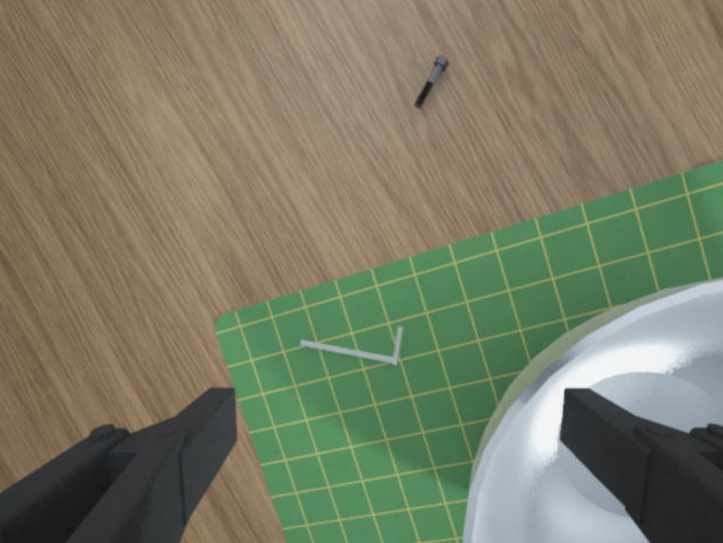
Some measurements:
Depth estimate for the spot at column 656, row 24, please. Reply in plain English.
The camera is 13.4 centimeters from the spot at column 656, row 24.
How far into the scene is the bolt at column 439, row 67, counting from the camera? Reply in plain English.
Looks like 14.7 centimeters.
For the log: distance between the bolt at column 439, row 67 and the hex key at column 361, row 353? Reply in plain English.
Best guess: 15.1 centimeters.
How far does the camera sit from the bowl at column 625, row 367? Reply in plain English.
14.6 centimeters, roughly.
does the hex key at column 361, row 353 sit further than 39 centimeters away from the lens
True or false?
False.
How far do you reckon the spot at column 656, row 24 is from the bowl at column 625, row 367? Reply in plain English.
15.8 centimeters
how far away is the spot at column 251, row 352 from the camera in this shot
Reply in plain English.
Its depth is about 18.4 centimeters.
